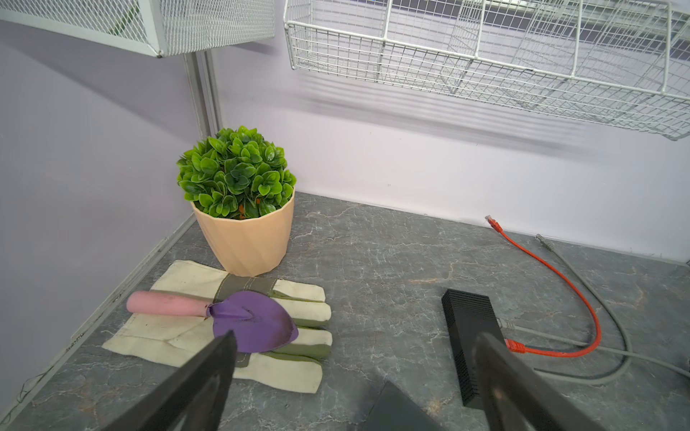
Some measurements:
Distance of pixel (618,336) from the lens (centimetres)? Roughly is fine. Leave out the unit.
39

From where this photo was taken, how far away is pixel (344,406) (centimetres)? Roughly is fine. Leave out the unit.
27

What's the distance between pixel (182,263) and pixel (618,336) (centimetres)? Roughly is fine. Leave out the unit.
70

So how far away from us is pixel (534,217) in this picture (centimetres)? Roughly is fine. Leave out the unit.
58

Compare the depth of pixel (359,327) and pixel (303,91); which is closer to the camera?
pixel (359,327)

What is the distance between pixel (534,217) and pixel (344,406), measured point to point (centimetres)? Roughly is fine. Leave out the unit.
58

